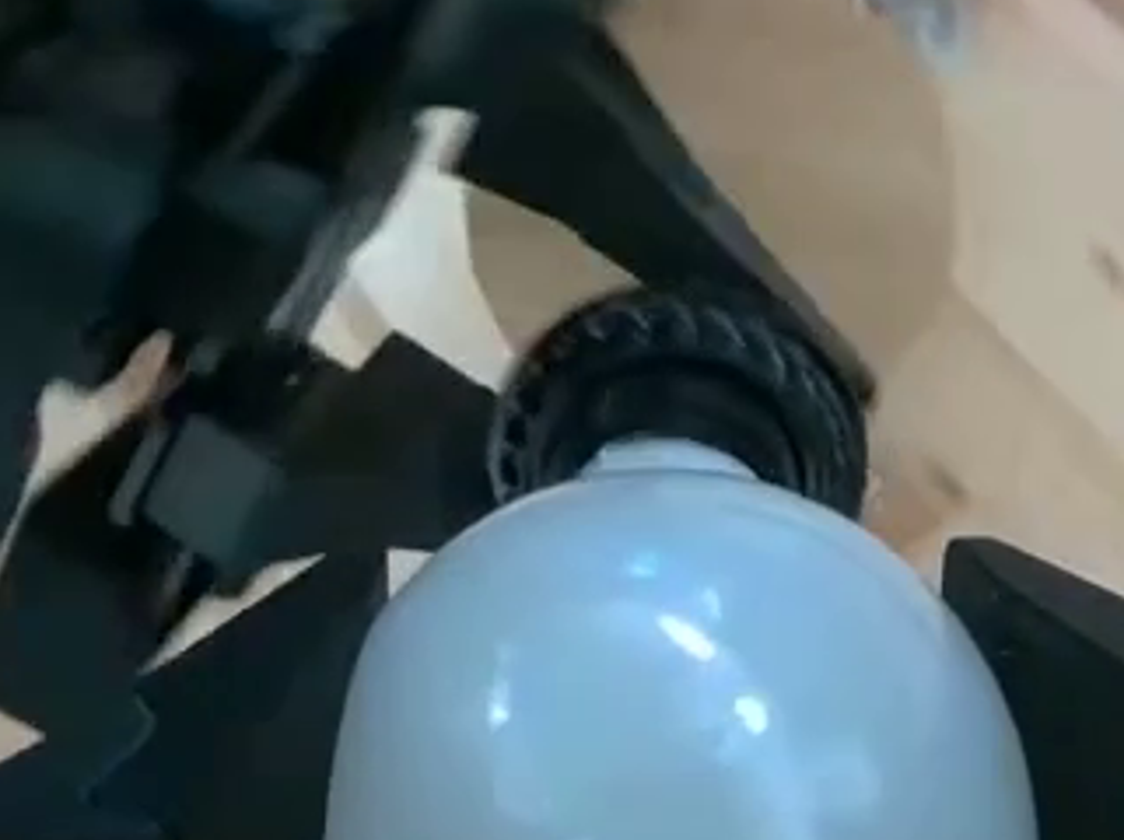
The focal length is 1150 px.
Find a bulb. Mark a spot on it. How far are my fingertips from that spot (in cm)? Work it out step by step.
Where the fingertips would meet: pixel (710, 593), depth: about 10.9 cm
Bulb: pixel (681, 817), depth: about 7.7 cm
Forward = object depth - fingertip depth = 7.7 - 10.9 = -3.2 cm
Right of the fingertips: about -0.5 cm
Down from the fingertips: about 1.0 cm
Distance = sqrt(forward^2 + right^2 + down^2) = sqrt((-3.2)^2 + (-0.5)^2 + 1.0^2) = 3.4 cm
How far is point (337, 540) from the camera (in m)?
0.177
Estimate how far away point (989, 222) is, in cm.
42.8
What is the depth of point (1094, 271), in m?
0.409
